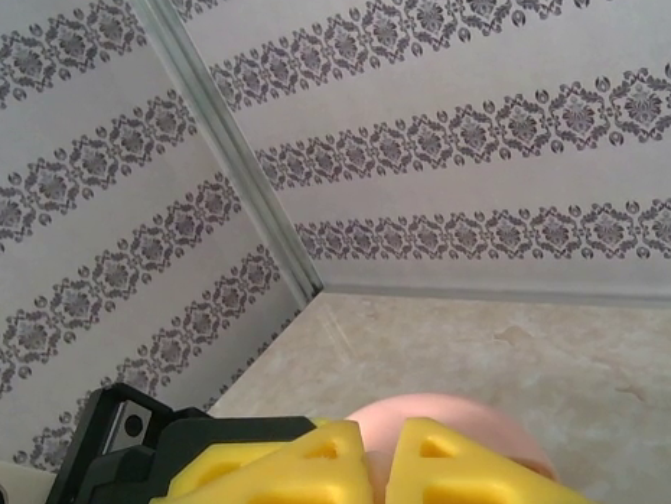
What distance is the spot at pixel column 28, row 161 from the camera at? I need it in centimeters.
Depth: 68.9 cm.
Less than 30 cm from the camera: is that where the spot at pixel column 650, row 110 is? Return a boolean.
false
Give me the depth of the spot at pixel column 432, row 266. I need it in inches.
Its depth is about 30.8 in.
